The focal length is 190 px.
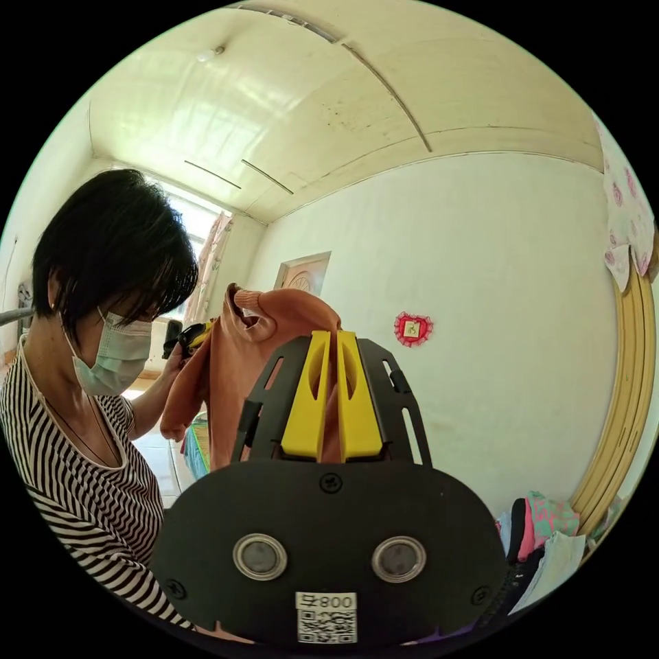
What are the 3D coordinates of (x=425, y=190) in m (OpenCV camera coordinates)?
(0.849, -1.329, 1.355)

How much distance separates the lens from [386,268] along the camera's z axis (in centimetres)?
157.2

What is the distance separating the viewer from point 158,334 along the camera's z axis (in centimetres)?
240.7

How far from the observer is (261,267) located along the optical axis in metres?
3.136

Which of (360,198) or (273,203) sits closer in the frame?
(360,198)

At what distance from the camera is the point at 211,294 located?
294.1 cm

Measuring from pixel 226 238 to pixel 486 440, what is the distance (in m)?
4.243

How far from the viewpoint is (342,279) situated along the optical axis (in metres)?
1.880

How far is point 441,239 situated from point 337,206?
1417 millimetres

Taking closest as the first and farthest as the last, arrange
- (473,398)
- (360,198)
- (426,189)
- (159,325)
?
(473,398)
(426,189)
(360,198)
(159,325)

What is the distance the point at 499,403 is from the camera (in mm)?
892

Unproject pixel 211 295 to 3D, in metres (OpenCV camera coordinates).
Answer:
(-2.125, -0.695, 2.951)

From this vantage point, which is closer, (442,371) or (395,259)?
(442,371)

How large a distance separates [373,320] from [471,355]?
82.2 centimetres

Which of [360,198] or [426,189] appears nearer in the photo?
[426,189]

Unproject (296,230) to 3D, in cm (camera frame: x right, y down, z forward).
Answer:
(-55.3, -156.9, 261.1)

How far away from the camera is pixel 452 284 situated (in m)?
1.197

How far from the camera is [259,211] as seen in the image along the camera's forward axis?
290.3 centimetres

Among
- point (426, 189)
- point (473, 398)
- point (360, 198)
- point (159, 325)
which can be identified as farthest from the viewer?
point (159, 325)

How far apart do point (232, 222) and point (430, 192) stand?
3.208 metres

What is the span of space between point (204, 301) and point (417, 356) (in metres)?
3.277

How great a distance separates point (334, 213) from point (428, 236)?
4.182 feet

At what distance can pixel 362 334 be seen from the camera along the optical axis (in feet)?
5.425
